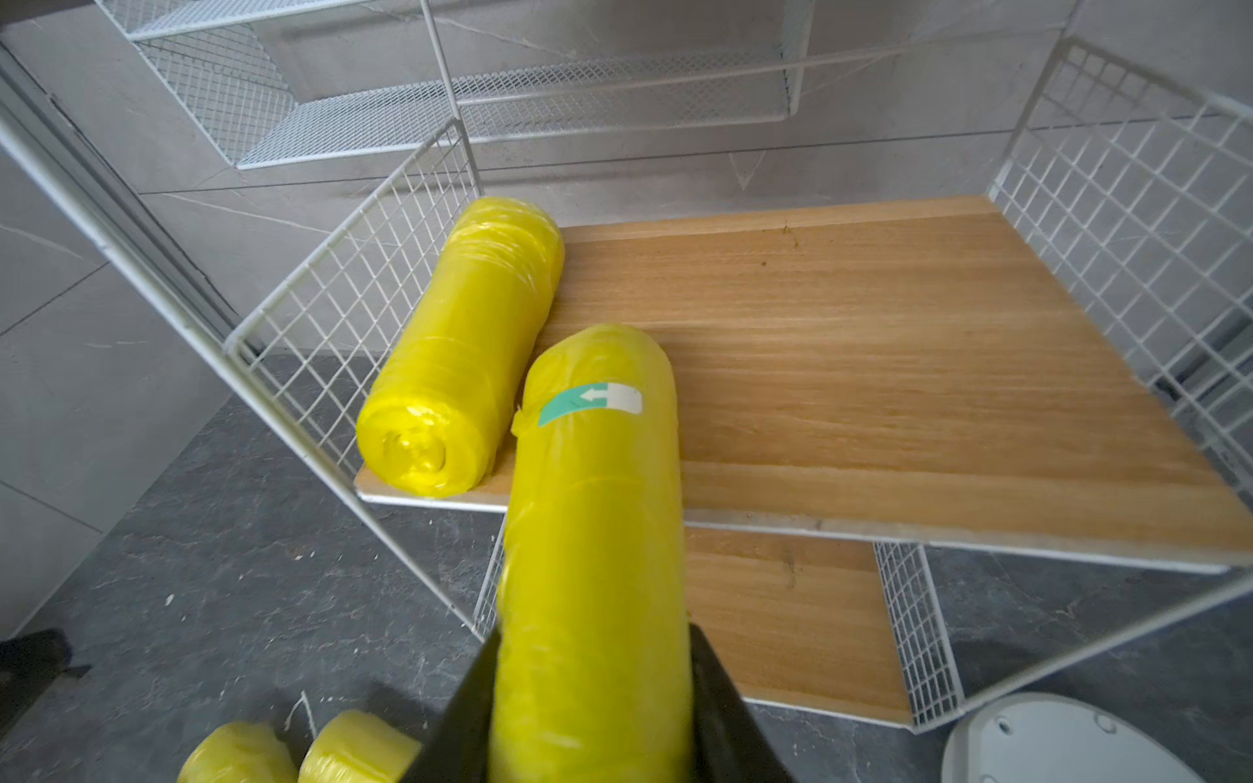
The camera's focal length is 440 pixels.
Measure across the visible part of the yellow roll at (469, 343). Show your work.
Physical size ≈ 13.5 cm
Edges: (403, 488), (533, 206)
Size in pixels = √((533 - 403)² + (488 - 206)²) = 311 px
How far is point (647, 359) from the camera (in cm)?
12.2
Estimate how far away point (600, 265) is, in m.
0.257
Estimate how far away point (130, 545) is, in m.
0.485
